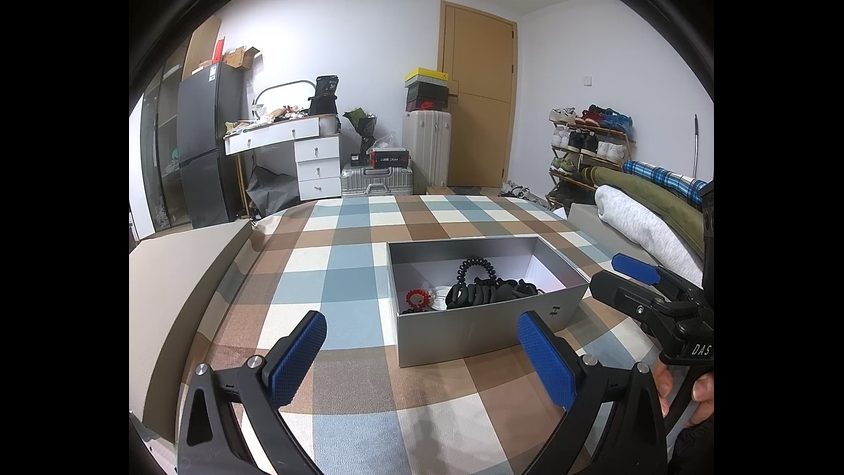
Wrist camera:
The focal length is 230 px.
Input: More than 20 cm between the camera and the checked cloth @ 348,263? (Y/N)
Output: Y
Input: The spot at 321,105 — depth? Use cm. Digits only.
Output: 125.9
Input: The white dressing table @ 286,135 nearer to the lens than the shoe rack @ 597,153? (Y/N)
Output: N
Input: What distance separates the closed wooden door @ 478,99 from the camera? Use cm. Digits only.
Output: 185.5
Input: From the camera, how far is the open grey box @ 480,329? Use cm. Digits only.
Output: 15.7
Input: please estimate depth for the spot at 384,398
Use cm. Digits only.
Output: 14.1
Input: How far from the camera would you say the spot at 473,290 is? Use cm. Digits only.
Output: 19.0
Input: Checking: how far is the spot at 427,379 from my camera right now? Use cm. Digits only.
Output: 15.8
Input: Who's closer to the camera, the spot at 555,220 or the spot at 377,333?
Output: spot at 377,333
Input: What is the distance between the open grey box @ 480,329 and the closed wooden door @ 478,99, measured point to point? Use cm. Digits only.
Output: 238.3
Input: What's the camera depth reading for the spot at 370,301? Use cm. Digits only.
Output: 23.3
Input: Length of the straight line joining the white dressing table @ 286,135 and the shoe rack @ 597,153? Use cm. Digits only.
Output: 208.5
